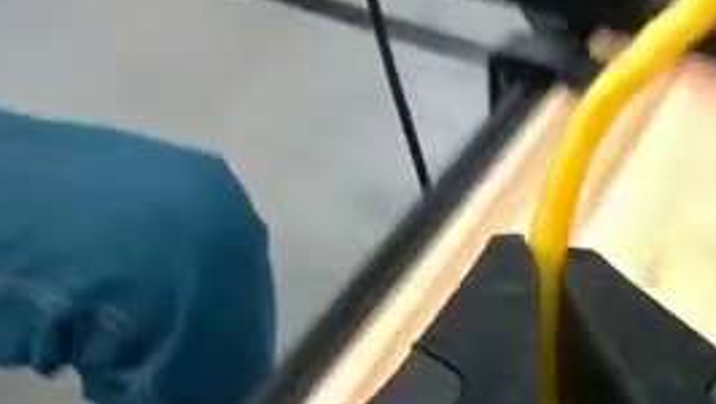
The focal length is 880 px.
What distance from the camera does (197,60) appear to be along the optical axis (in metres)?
1.826

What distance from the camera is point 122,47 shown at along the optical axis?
6.224ft

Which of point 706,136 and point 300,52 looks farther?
point 300,52

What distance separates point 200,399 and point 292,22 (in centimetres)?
139.8

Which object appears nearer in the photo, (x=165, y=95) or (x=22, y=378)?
(x=22, y=378)

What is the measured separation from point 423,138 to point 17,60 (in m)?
0.904

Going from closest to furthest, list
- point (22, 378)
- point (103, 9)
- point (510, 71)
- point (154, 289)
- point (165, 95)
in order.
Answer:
1. point (510, 71)
2. point (154, 289)
3. point (22, 378)
4. point (165, 95)
5. point (103, 9)

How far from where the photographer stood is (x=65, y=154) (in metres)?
0.578

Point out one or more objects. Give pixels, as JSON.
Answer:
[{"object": "cord", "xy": [679, 22]}]

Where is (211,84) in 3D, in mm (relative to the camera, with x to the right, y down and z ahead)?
(-285, -235, 1766)

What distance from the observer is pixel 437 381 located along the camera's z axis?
7.0 cm

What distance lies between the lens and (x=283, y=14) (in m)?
1.925

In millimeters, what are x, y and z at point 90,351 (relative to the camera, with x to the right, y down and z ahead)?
(-159, 89, 559)

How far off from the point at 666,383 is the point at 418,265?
0.991 feet

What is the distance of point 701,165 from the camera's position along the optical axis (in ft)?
1.288

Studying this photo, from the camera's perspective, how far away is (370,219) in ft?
4.731

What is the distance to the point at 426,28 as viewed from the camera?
1.825m

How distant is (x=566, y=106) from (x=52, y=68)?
162.0 cm
